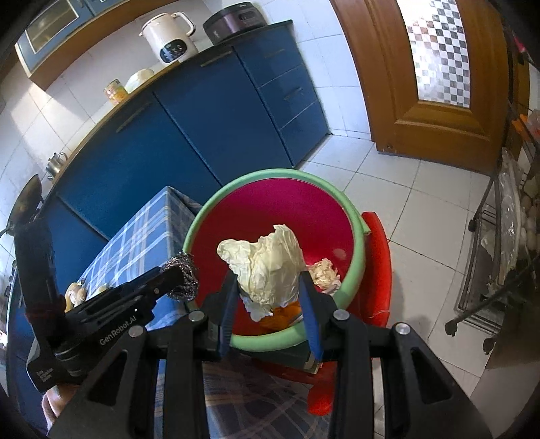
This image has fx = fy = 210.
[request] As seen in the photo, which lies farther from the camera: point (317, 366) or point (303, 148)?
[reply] Point (303, 148)
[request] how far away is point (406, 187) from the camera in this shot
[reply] Approx. 775 mm
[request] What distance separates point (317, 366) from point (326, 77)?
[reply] Approx. 1219 mm
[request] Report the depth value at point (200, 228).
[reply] Approx. 308 mm
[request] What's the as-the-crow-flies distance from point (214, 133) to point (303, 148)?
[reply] Approx. 548 mm
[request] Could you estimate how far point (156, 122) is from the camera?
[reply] Approx. 563 mm
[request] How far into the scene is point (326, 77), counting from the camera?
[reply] Approx. 881 mm
